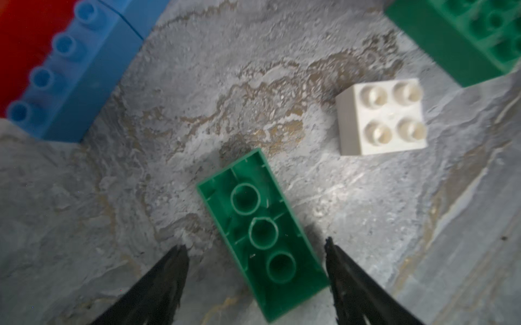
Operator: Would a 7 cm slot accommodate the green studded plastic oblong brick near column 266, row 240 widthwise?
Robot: Yes.
